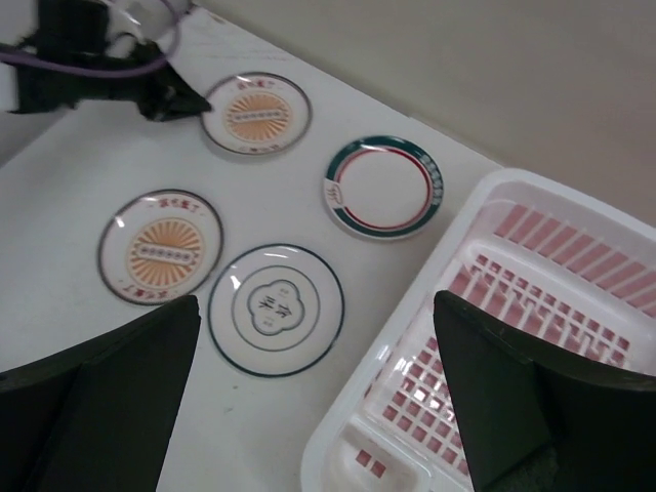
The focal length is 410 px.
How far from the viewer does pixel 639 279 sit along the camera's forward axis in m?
0.462

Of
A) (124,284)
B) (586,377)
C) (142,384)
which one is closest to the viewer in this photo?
(586,377)

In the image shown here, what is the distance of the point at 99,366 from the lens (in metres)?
0.085

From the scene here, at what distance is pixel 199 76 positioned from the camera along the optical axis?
0.711 meters

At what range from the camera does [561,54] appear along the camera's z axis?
1.485ft

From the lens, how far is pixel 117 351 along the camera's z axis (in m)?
0.092

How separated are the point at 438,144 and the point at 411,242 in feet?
0.594

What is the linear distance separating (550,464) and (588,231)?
460 mm

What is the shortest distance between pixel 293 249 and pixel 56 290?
335 mm

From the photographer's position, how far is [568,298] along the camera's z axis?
0.528m

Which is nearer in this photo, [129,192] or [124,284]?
[124,284]

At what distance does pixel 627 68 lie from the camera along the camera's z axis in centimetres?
42.2

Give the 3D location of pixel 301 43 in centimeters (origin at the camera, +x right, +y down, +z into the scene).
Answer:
(-4.9, -35.8, 70.1)

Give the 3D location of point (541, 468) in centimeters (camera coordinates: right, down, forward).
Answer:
(3.9, 4.1, 7.4)

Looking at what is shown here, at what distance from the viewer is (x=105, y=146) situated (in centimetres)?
65.5

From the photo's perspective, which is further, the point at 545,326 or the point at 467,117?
the point at 467,117

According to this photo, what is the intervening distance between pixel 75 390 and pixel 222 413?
46.0 cm
